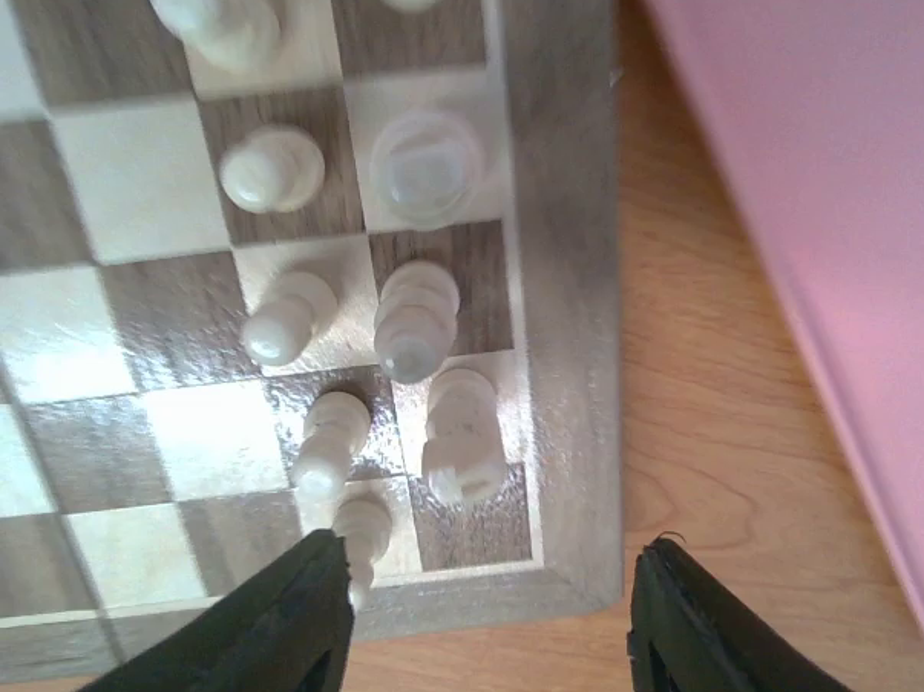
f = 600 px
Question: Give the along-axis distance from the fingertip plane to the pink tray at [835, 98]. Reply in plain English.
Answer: In the pointing direction, the distance still to close between the jaws and the pink tray is 9.1 centimetres.

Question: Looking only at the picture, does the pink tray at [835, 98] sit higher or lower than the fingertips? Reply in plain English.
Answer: The pink tray at [835, 98] is higher in the picture.

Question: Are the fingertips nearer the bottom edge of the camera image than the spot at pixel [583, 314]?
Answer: Yes.

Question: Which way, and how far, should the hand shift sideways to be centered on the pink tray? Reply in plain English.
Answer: Measured left/right from the fingertips, the pink tray sits 8.3 centimetres right.

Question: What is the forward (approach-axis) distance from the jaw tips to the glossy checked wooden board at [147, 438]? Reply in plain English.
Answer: Projected onto the approach axis, the distance from the fingertips to the glossy checked wooden board comes to 4.9 centimetres.

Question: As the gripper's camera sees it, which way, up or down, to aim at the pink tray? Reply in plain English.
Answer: To point straight at the pink tray, the robot's hand shifts in its camera picture up.

